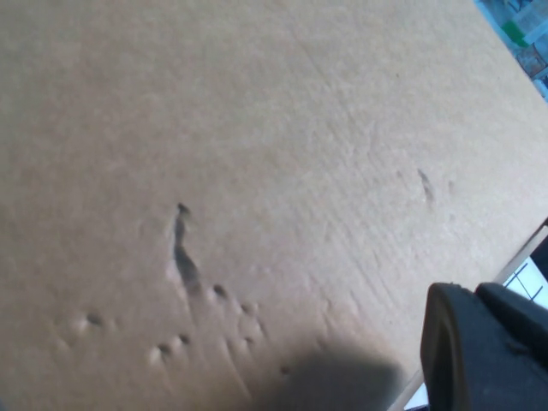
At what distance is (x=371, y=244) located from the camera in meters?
0.140

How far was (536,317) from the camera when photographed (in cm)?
9.7

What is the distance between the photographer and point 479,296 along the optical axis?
4.27 inches

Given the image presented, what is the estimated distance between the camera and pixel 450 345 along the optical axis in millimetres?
96

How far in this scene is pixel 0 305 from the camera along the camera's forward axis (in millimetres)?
85

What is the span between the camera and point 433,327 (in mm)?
110

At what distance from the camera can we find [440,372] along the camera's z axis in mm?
105

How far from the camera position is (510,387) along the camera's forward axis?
0.077 meters

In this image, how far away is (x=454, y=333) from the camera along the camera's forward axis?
0.095 m

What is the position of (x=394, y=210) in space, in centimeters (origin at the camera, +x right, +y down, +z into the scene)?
(3.5, 0.0, 15.2)
